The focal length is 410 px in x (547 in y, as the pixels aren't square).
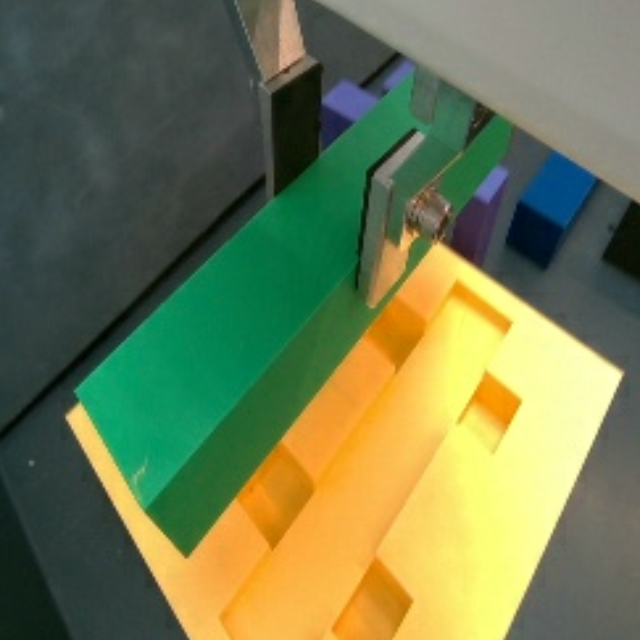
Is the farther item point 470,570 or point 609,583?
point 609,583

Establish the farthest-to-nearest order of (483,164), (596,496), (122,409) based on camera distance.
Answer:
1. (596,496)
2. (483,164)
3. (122,409)

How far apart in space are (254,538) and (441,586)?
9.1 centimetres

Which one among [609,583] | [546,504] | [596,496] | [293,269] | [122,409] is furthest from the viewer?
[596,496]

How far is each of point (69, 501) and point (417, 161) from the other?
0.28 m

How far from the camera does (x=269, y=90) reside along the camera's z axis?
122 millimetres

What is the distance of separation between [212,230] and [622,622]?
359mm

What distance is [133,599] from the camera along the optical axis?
24.4 centimetres

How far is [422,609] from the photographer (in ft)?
0.62

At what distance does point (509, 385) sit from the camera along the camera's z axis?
0.776 ft

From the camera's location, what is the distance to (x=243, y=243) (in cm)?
13.3

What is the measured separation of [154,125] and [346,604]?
0.32 meters

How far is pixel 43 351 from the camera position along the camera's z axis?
1.007ft

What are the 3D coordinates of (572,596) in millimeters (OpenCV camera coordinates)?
(142, 116, 235)

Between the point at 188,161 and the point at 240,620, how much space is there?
28.3 centimetres

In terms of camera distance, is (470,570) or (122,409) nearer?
(122,409)

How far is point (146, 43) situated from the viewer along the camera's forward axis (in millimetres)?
344

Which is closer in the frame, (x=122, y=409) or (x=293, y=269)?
(x=122, y=409)

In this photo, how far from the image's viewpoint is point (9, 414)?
296mm

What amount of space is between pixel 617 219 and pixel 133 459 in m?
0.41

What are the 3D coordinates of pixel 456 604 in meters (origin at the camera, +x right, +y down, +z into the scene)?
(0.062, 0.097, 0.189)

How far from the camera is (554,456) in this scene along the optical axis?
8.55 inches

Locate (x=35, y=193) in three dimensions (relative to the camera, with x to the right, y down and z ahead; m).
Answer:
(-0.217, -0.072, 0.304)
